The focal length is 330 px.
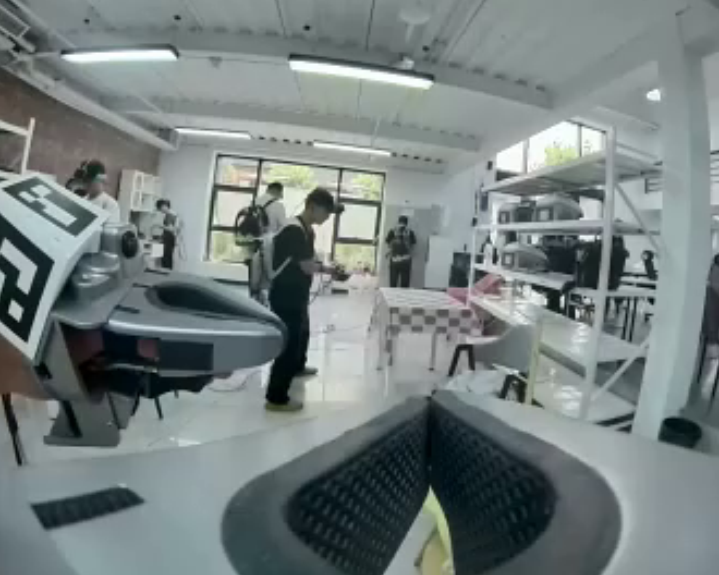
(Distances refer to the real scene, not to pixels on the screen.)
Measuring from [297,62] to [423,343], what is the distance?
3027 mm

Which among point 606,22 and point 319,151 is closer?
point 606,22

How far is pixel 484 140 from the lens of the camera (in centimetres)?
414.1

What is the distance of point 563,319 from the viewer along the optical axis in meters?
2.601

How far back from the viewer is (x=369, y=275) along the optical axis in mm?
5338

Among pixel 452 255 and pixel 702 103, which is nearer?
pixel 702 103

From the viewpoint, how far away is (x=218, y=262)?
5668 millimetres

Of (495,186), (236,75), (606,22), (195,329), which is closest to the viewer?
(195,329)

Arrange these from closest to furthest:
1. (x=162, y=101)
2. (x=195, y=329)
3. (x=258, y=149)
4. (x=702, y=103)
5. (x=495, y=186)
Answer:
(x=195, y=329) < (x=702, y=103) < (x=495, y=186) < (x=162, y=101) < (x=258, y=149)

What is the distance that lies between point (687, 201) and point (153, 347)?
2.251 m

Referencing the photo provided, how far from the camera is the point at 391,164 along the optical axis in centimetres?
489.2

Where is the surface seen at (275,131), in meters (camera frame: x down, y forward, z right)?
(-2.337, 4.765, -1.375)

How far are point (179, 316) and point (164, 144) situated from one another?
6177mm

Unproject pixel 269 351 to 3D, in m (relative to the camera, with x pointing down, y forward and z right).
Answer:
(0.042, 0.218, -0.058)

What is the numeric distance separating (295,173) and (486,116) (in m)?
3.124

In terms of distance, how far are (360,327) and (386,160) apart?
262.0 cm

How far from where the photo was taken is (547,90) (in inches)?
97.78

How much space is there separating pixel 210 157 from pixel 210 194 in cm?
62.8

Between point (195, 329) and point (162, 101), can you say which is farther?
point (162, 101)

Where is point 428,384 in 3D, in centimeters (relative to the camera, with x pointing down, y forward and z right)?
(83.1, 273.8, 55.4)

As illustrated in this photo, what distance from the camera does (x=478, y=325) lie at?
7.341 feet

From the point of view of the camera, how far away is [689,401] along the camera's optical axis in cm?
148.4

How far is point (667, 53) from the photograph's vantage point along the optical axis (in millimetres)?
1147
